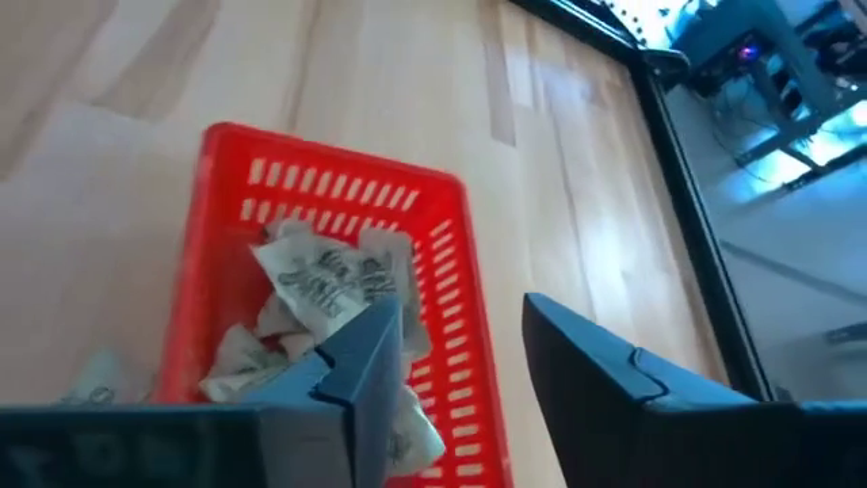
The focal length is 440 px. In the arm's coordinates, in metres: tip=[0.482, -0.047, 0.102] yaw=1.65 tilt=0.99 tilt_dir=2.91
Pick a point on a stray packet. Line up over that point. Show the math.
Stray packet: at (416, 448)
Going straight down, the gripper lands at: (347, 405)
Gap right in the picture ≈ 0.018 m
Gap up in the picture ≈ -0.021 m
Picture right, in the arm's axes = (cos(yaw), sin(yaw)) = (cos(1.65), sin(1.65)) = (-0.079, 0.997)
Picture up, in the arm's axes = (-sin(yaw), cos(yaw)) = (-0.997, -0.079)
Move = gap right × picture right + gap up × picture up = 0.018 × (-0.079, 0.997) + (-0.021) × (-0.997, -0.079) = (0.020, 0.020) m
New position = tip + move = (0.482, -0.047) + (0.020, 0.020) = (0.502, -0.027) m
Distance to move = √(0.020² + 0.020²) = 0.028 m
Lined up already (within 0.02 m)? 0.028 ≥ 0.02, so no
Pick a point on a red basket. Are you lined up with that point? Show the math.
Red basket: at (272, 176)
Going straight down, the gripper lands at: (347, 405)
Gap right in the picture ≈ -0.053 m
Gap up in the picture ≈ 0.078 m
Picture right, in the arm's axes = (cos(yaw), sin(yaw)) = (cos(1.65), sin(1.65)) = (-0.079, 0.997)
Picture up, in the arm's axes = (-sin(yaw), cos(yaw)) = (-0.997, -0.079)
Move = gap right × picture right + gap up × picture up = -0.053 × (-0.079, 0.997) + 0.078 × (-0.997, -0.079) = (-0.074, -0.059) m
New position = tip + move = (0.482, -0.047) + (-0.074, -0.059) = (0.408, -0.106) m
Distance to move = √((-0.074)² + (-0.059)²) = 0.095 m
Lined up (within 0.02 m)? 0.095 ≥ 0.02, so no
